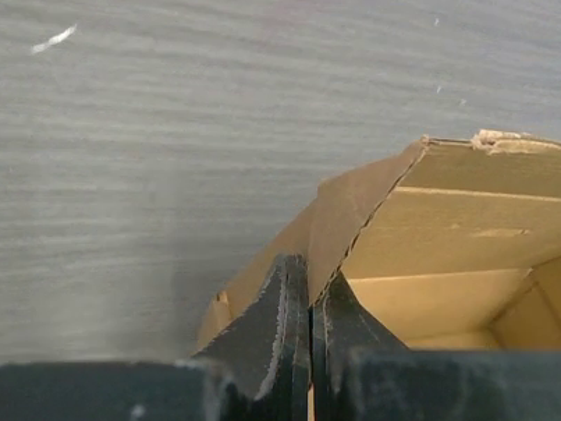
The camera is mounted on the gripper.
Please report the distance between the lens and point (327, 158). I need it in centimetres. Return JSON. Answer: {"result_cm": 30.6}
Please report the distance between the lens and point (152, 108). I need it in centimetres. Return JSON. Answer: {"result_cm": 27.2}
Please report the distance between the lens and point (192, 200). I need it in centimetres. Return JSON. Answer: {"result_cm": 26.6}
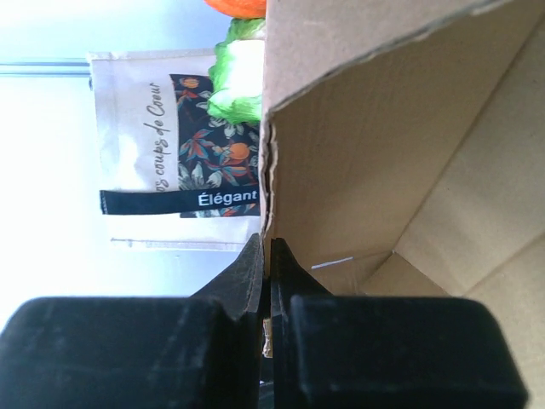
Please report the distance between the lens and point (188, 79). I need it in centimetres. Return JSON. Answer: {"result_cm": 48.0}
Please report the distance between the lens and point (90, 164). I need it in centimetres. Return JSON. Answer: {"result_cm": 70.0}
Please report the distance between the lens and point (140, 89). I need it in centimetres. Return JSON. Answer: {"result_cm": 44.3}
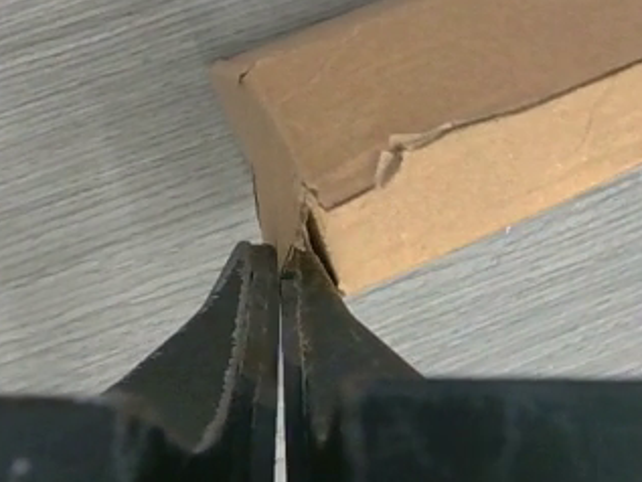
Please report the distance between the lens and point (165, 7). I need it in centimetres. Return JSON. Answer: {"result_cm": 23.1}
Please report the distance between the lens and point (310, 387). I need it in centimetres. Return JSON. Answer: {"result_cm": 8.5}
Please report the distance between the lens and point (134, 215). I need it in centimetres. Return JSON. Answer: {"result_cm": 24.4}
